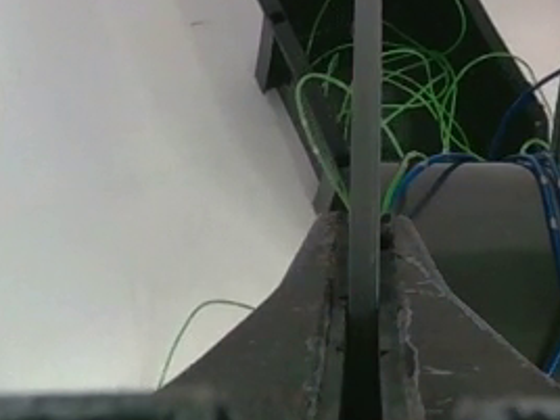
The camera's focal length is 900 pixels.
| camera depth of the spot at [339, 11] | 0.544 meters |
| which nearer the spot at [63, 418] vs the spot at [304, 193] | the spot at [63, 418] |
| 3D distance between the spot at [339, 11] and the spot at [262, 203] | 0.128 meters |
